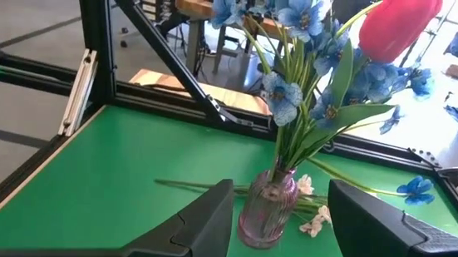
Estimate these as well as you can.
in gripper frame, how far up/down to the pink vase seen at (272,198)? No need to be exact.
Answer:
11 cm down
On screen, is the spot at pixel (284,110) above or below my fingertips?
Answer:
above
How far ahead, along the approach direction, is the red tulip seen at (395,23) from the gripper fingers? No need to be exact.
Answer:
6 cm
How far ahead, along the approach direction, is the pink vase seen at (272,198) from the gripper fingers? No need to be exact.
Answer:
17 cm
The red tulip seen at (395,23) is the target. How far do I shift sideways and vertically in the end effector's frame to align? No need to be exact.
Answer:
6 cm to the right / 7 cm up
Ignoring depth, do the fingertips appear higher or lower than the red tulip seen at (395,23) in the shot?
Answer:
lower
